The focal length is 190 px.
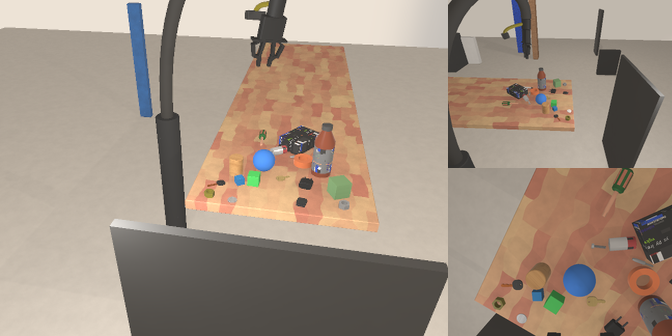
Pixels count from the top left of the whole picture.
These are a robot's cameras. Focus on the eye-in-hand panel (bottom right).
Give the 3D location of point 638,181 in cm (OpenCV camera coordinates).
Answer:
(15.1, -13.6, 36.8)

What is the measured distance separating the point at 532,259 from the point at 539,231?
0.065 m

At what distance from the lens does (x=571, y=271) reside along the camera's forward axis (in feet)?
1.216

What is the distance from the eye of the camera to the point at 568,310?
44.6 centimetres

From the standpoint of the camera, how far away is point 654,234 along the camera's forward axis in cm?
34.4

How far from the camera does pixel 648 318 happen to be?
1.158ft

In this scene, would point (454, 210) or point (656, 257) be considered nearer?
point (656, 257)

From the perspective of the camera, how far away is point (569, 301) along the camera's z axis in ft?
1.444

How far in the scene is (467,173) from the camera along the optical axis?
3.695 feet

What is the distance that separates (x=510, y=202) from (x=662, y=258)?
0.966 m

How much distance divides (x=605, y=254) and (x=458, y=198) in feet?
3.608

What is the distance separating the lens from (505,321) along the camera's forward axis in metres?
0.971

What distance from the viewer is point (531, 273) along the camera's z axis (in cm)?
37.6

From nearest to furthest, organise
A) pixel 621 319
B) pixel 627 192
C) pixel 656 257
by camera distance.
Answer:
1. pixel 656 257
2. pixel 627 192
3. pixel 621 319

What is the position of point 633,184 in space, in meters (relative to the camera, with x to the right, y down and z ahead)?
(0.142, -0.132, 0.370)

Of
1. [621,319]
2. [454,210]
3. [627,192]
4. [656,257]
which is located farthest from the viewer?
[454,210]

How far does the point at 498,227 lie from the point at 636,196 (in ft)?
3.151

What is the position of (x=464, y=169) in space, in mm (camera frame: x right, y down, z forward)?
(-561, -486, 1124)

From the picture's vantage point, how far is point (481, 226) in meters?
1.186

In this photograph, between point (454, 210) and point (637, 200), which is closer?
point (637, 200)

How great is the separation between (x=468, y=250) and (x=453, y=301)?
0.399m

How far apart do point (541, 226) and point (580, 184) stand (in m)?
0.118
